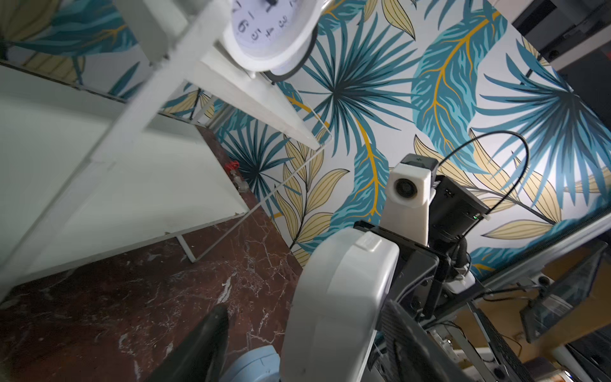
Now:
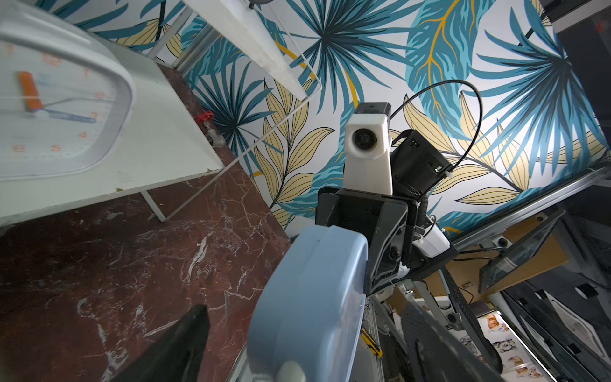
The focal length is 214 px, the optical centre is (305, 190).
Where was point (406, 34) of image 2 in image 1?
[409, 84]
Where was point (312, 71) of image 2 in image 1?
[325, 121]
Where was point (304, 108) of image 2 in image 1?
[319, 154]
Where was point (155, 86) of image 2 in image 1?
[194, 146]
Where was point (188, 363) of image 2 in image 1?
on the gripper
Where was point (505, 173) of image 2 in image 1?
[532, 205]
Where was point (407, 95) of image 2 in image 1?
[416, 136]
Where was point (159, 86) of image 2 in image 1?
[198, 146]
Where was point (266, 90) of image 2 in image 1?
[285, 139]
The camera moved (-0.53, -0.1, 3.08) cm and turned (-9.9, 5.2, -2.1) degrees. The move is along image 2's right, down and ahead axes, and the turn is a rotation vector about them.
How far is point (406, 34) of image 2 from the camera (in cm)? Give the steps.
In image 1: (409, 84)
Lens distortion: small, but non-square pixels can throw off triangulation
Estimated depth ≈ 62.7 cm
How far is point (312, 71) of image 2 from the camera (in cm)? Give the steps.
In image 1: (325, 121)
Lens distortion: small, but non-square pixels can throw off triangulation
Estimated depth ≈ 69.8 cm
